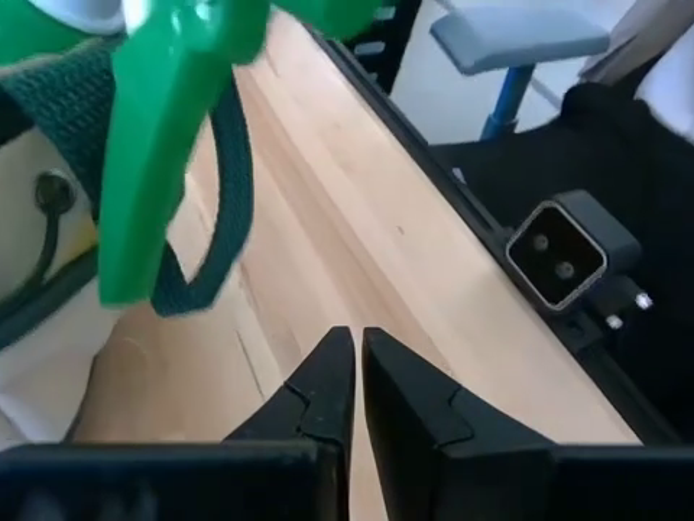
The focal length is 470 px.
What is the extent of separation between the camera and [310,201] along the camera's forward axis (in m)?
0.270

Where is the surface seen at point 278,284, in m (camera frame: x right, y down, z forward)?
(-0.035, 0.012, 0.232)

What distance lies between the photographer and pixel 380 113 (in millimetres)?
335

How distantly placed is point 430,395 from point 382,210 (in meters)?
0.214

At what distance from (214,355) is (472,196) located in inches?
7.45

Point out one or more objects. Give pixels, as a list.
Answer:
- spray trigger [161,143]

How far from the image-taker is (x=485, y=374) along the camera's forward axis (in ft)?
0.749

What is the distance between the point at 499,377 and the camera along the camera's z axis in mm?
229

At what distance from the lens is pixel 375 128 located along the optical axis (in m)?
0.326

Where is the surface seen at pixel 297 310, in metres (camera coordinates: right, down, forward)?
(-0.024, 0.024, 0.225)

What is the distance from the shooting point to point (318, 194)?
27.5cm

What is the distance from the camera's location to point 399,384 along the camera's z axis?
0.251 feet

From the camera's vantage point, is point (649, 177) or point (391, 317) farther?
point (649, 177)

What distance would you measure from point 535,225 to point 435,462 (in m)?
0.208

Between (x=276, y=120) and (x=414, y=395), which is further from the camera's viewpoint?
(x=276, y=120)

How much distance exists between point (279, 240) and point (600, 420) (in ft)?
0.588

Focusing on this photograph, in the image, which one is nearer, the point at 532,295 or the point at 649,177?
the point at 532,295

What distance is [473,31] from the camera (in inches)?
21.67
